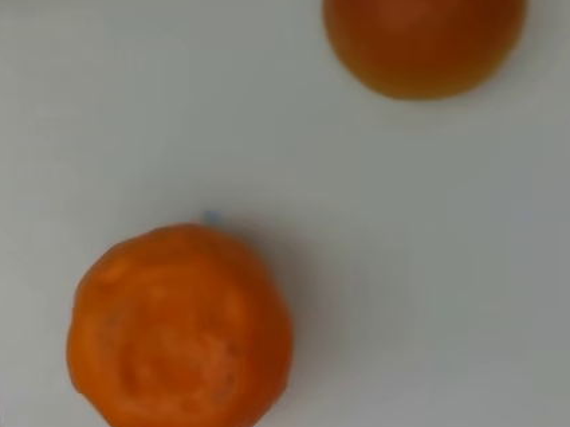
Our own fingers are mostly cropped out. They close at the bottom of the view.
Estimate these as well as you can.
The remaining forward travel before the fingers are even with the orange fruit is 12 cm.
Compared with the fingertips, the orange fruit sits off to the side by 3 cm left.
